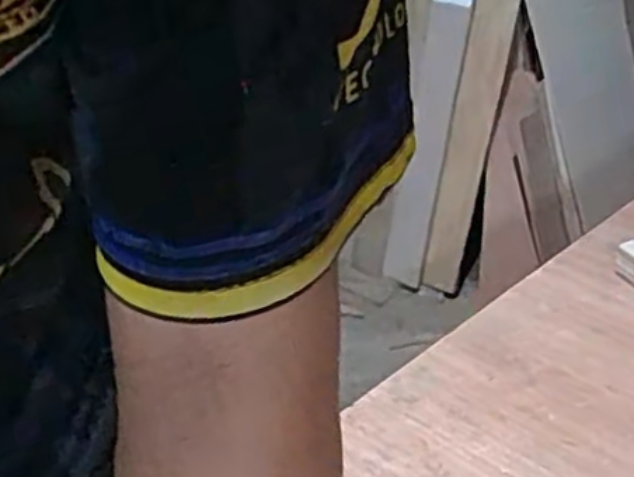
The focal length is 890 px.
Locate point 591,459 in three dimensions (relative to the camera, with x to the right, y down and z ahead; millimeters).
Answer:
(190, 153, 588)

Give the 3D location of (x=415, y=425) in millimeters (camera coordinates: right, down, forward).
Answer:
(70, 133, 618)

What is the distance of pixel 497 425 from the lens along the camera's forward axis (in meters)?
0.620

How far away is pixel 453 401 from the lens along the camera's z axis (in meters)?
0.645

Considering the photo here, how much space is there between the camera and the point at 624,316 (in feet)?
2.407

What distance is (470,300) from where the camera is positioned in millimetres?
1899

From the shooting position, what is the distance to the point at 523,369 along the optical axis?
0.673 metres

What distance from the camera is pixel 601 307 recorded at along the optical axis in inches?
29.44

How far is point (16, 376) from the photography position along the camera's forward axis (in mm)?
436

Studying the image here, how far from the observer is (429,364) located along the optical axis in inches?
26.48

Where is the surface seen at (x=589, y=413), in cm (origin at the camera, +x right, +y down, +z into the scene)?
(20.1, 12.8, 62.9)

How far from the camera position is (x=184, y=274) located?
0.273 m
